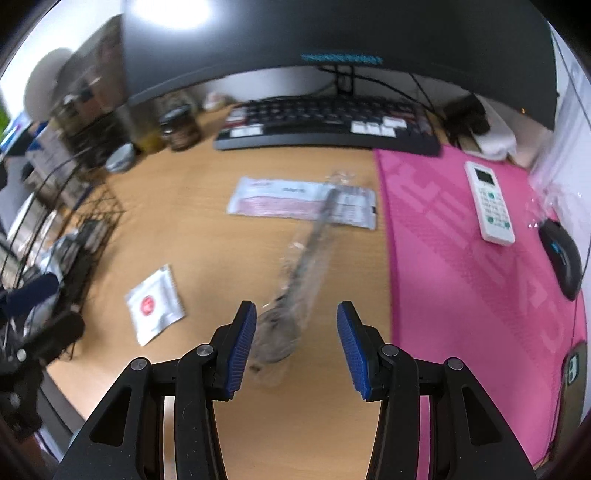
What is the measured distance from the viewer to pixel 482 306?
0.485ft

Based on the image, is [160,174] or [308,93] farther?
[308,93]

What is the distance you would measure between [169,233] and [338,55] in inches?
10.21

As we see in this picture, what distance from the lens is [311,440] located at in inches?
4.83

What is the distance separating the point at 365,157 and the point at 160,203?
275 mm

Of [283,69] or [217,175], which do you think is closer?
[217,175]

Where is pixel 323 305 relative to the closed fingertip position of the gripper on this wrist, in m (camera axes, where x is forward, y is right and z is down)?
(0.047, 0.021, 0.009)

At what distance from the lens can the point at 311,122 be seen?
10.51 inches

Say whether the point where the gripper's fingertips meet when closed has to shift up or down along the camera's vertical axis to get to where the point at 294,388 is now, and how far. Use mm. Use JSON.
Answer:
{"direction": "down", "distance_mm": 67}

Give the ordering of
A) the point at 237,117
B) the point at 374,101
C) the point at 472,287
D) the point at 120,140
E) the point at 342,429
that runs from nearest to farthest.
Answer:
1. the point at 342,429
2. the point at 472,287
3. the point at 374,101
4. the point at 237,117
5. the point at 120,140

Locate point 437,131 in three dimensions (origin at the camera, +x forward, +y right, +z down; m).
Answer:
(0.278, 0.229, -0.187)

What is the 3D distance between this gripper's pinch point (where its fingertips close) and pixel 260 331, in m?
0.042

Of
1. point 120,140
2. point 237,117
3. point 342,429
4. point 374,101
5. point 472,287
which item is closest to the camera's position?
point 342,429

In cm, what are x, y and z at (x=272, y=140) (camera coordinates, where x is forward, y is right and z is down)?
(27.8, -3.0, -14.3)

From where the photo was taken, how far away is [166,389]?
0.202ft

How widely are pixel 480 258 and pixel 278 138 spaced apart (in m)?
0.278

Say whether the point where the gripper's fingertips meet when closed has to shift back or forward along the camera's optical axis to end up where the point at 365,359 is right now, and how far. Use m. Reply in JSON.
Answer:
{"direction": "back", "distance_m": 0.057}

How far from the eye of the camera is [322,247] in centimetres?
19.3

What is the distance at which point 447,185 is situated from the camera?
8.59 inches

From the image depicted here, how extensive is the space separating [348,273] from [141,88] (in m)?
0.340

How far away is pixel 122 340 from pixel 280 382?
0.572 feet

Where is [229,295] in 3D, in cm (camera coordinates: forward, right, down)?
(19.0, -5.6, 4.1)

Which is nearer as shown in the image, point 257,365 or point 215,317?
point 257,365

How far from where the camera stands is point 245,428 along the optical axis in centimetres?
13.1

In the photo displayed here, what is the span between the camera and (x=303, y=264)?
181 mm

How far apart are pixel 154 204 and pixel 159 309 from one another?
0.523ft

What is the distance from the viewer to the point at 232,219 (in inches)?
9.16
